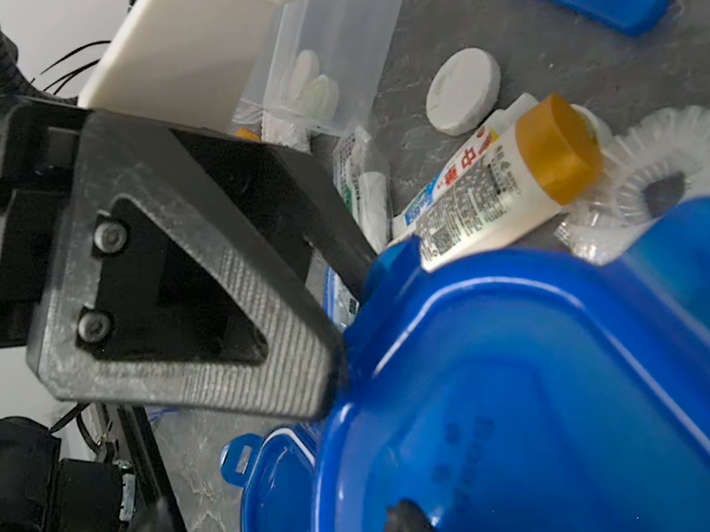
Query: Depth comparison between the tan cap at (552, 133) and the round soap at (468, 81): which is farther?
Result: The round soap.
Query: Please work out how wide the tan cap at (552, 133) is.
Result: 3.0 centimeters.
